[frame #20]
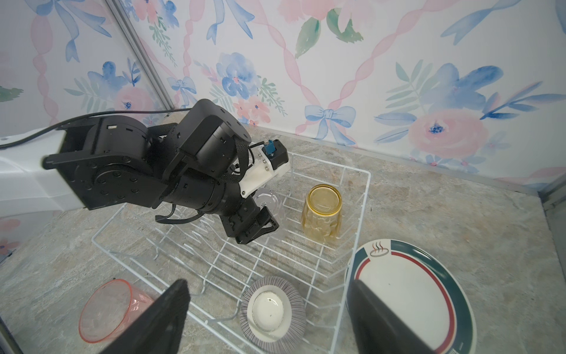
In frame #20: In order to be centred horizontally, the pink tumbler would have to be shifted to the right.
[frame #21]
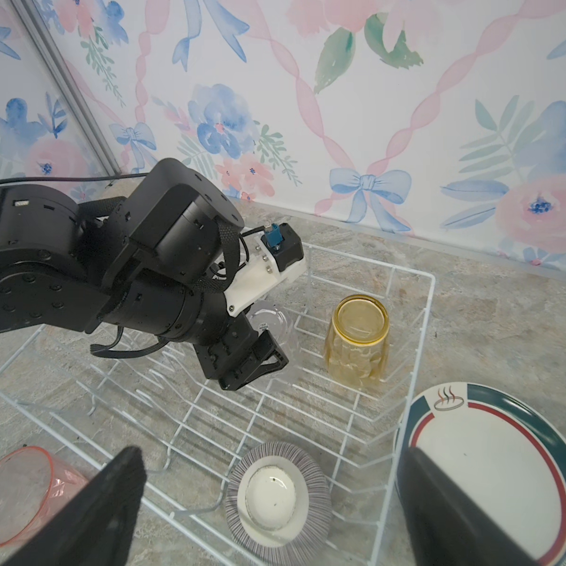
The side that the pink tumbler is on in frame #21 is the left.
